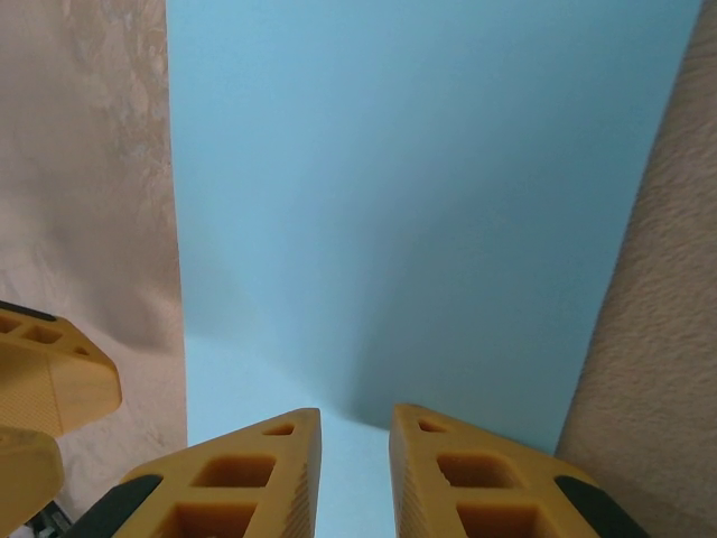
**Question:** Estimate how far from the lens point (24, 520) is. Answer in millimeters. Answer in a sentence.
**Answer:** Looking through the camera, point (24, 520) is about 100 millimeters away.

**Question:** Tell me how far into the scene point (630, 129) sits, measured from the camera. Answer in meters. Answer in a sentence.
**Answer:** From the lens, point (630, 129) is about 0.053 meters away.

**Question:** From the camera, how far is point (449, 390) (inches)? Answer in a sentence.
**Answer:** The range from the camera to point (449, 390) is 3.2 inches.

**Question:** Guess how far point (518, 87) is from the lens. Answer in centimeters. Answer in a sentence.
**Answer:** In this image, the depth of point (518, 87) is roughly 6.0 centimeters.

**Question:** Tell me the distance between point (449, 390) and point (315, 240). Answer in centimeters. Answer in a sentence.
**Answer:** A straight line from point (449, 390) to point (315, 240) would be 4.0 centimeters long.

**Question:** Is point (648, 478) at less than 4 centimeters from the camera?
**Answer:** nope

